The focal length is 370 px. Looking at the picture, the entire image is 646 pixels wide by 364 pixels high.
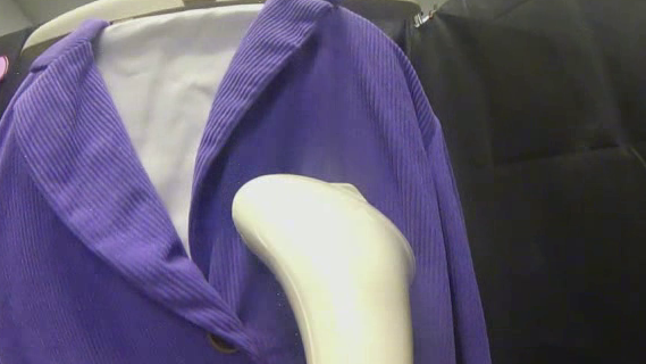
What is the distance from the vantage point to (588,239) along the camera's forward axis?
48.0cm

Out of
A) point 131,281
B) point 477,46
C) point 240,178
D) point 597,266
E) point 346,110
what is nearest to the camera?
point 131,281

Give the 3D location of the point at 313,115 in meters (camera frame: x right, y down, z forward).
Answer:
(-0.006, -0.047, 0.224)

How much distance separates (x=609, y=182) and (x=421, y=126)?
0.41 metres

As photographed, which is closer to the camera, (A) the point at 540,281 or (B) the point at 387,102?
(B) the point at 387,102

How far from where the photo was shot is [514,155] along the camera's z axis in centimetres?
67.7

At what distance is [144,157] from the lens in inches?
8.73

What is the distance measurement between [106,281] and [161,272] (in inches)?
1.91

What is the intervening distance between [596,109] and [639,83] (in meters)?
0.10

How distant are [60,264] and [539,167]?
71.0 centimetres

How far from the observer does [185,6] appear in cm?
27.3

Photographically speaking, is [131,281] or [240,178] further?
[240,178]

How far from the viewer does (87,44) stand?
22.0cm

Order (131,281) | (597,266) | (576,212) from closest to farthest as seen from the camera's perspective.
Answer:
(131,281), (597,266), (576,212)

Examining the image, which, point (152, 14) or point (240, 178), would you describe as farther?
point (152, 14)

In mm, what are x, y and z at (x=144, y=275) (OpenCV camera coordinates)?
(-92, 50, 168)

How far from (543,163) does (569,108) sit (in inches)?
5.10

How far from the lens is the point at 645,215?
38.1 centimetres

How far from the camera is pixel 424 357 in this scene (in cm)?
20.0

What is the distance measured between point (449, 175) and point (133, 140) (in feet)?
0.71

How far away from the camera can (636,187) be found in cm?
40.1

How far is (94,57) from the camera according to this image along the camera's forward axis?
0.23 metres

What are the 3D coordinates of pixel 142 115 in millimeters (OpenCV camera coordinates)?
(-123, -56, 231)
